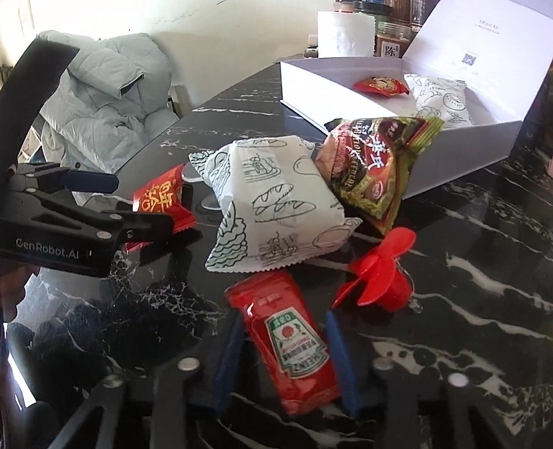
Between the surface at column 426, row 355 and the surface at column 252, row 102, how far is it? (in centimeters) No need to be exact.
35 cm.
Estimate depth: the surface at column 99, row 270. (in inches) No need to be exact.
4 in.
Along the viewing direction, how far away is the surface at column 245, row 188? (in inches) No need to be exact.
5 in.
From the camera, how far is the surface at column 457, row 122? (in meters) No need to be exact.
0.23 m.
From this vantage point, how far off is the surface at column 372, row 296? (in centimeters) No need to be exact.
10 cm.
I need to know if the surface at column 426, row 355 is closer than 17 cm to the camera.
Yes.
